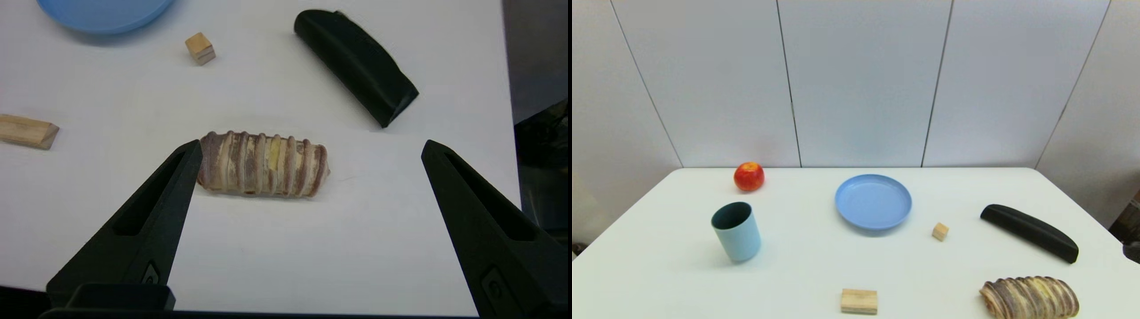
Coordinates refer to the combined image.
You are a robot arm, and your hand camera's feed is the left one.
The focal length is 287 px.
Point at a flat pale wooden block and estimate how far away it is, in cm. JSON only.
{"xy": [28, 131], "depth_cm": 33.8}
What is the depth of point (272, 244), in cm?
32.2
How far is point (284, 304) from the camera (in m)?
0.301
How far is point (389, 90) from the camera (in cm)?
34.6
